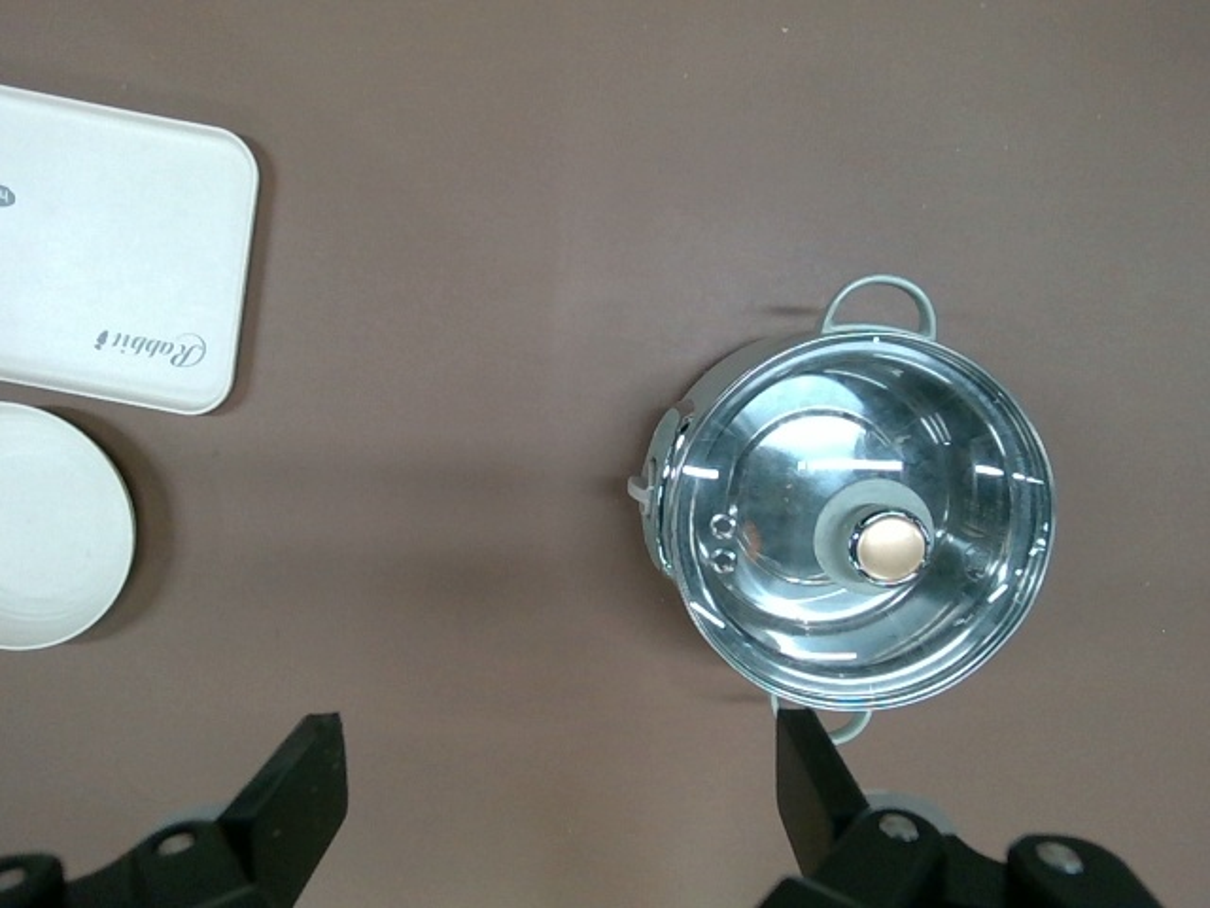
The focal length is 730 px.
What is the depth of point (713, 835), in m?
0.619
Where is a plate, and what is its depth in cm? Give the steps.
Position in the image: (65, 502)
Endpoints: (67, 422), (67, 638)
Apparent span = 638 - 422 = 216 px
True span ~ 17.3 cm
Distance = focal length * true span / apparent span = 730 * 17.3 / 216 = 58.5 cm
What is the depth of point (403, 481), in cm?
58.9
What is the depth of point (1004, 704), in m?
0.605
